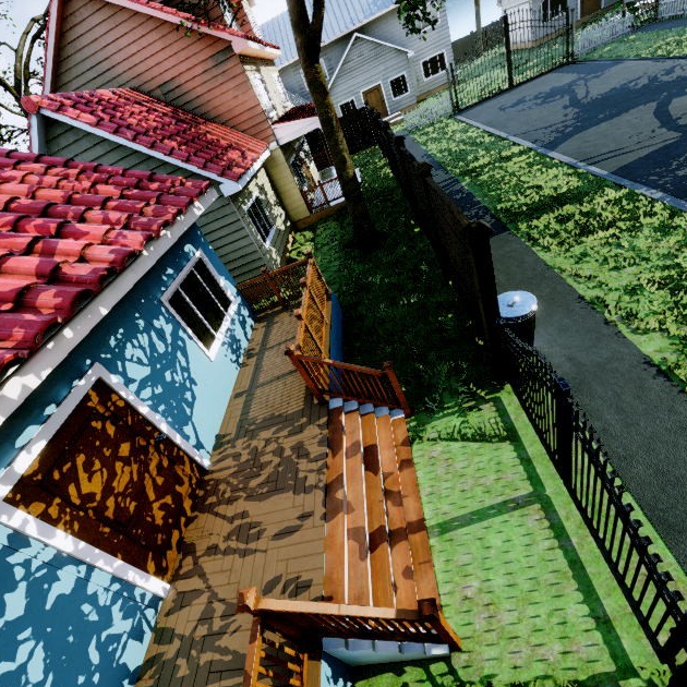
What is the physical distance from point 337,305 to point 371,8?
29455 mm

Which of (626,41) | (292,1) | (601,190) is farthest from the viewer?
(626,41)

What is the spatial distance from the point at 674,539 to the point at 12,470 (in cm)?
616

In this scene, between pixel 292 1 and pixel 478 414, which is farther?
pixel 292 1

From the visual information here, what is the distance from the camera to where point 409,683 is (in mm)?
3275

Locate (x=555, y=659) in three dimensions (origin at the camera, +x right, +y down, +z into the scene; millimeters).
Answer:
(1873, 2789, 3063)

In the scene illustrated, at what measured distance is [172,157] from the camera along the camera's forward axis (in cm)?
888

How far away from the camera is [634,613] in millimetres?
2998

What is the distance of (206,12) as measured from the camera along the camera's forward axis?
11.0 m

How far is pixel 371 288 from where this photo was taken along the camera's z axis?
29.8 feet

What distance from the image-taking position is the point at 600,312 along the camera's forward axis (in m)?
5.81

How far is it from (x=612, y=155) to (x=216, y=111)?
13.0 meters

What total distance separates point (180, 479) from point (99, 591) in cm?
152

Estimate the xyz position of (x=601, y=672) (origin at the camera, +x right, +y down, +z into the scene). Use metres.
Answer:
(2.17, 2.77, 2.92)

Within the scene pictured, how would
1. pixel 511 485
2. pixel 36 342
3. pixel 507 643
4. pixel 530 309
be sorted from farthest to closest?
pixel 530 309 → pixel 511 485 → pixel 507 643 → pixel 36 342

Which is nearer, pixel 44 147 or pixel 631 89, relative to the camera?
pixel 44 147

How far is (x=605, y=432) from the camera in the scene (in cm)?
436

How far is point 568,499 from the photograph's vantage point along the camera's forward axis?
13.0 feet

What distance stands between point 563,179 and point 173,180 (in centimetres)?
1008

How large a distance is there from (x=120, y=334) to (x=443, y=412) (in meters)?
4.70

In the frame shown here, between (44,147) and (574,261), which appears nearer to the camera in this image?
(574,261)

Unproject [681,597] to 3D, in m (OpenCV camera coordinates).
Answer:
(2.10, 1.58, 2.15)

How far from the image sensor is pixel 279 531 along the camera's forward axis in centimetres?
407
